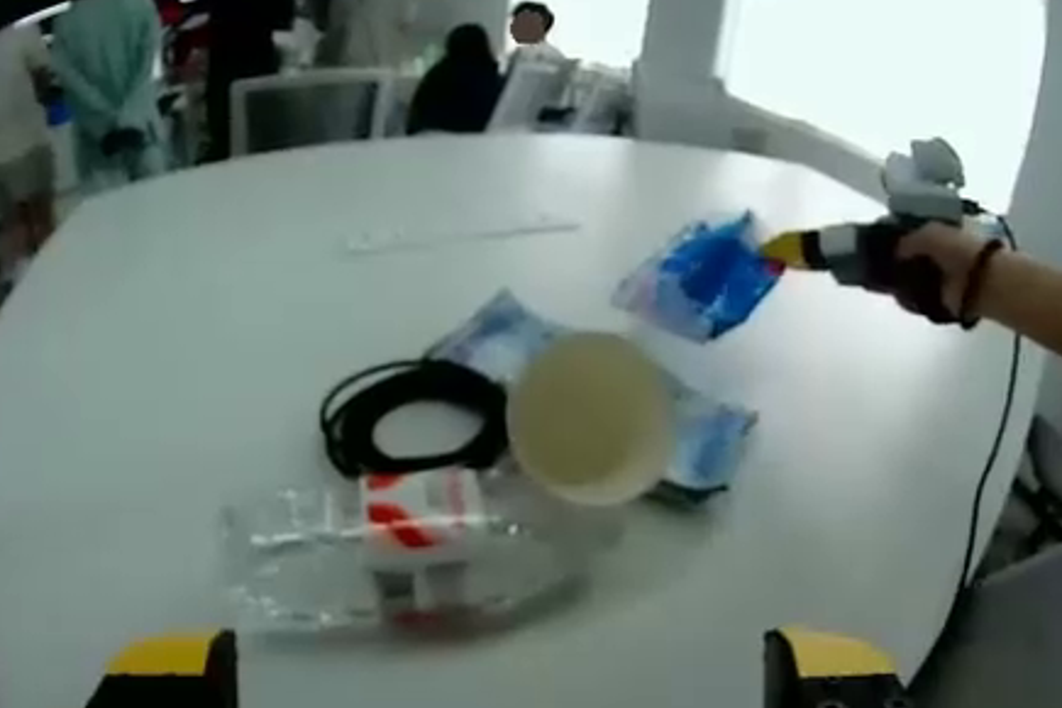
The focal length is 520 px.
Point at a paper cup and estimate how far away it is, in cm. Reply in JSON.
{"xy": [592, 433], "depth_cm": 20.4}
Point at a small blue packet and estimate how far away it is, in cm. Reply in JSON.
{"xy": [701, 286], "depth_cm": 35.0}
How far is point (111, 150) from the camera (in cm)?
128.5
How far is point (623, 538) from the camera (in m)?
0.261
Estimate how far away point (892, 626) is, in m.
0.215
